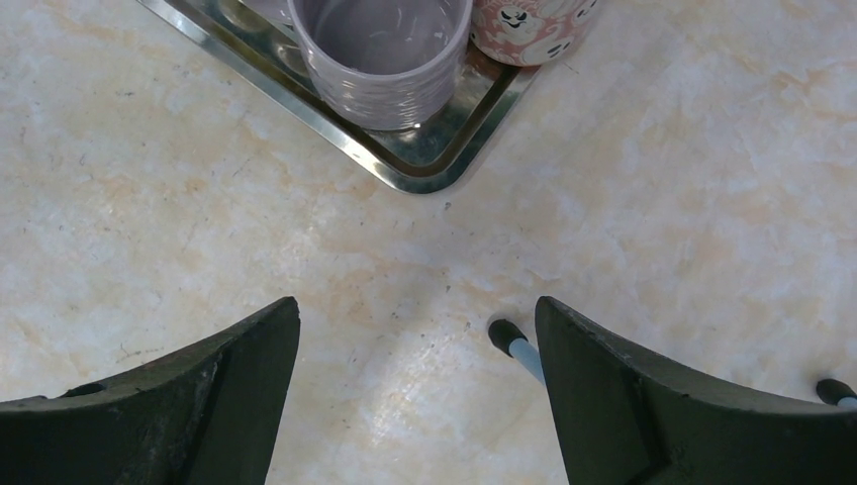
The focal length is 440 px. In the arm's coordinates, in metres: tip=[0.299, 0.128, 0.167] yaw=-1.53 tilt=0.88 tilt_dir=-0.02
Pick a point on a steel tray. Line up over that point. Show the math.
Steel tray: at (420, 157)
Where the gripper would land: (404, 276)
Gap right in the picture ≈ 0.011 m
Gap up in the picture ≈ 0.081 m
Picture right, in the arm's axes = (cos(yaw), sin(yaw)) = (cos(-1.53), sin(-1.53)) = (0.041, -0.999)
Picture up, in the arm's axes = (-sin(yaw), cos(yaw)) = (0.999, 0.041)
Move = gap right · picture right + gap up · picture up = 0.011 · (0.041, -0.999) + 0.081 · (0.999, 0.041) = (0.081, -0.008) m
Goal = tip + move = (0.299, 0.128) + (0.081, -0.008) = (0.380, 0.120) m
Distance to move = √(0.081² + (-0.008)²) = 0.081 m
Already lined up (within 0.02 m)? 0.081 ≥ 0.02, so no
